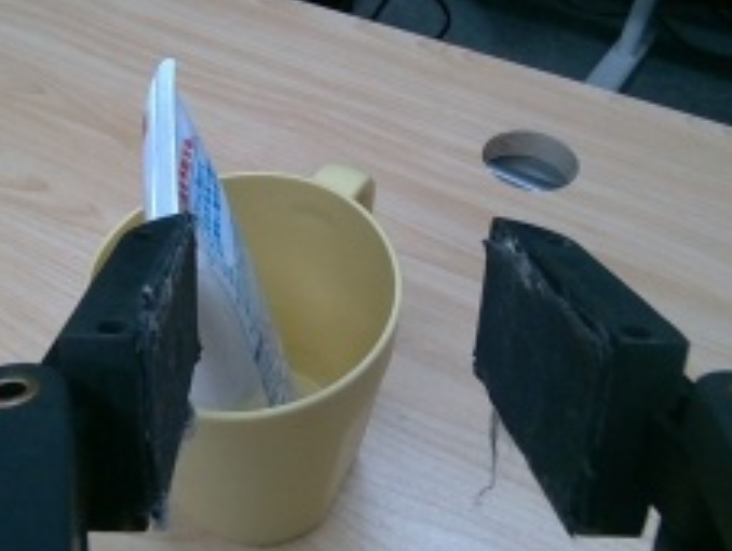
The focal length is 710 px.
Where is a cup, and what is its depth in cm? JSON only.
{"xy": [263, 465], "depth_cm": 18.2}
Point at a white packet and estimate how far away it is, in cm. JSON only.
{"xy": [241, 371], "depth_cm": 15.9}
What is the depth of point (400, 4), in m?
1.809
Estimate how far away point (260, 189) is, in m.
0.222
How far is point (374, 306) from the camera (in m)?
0.213
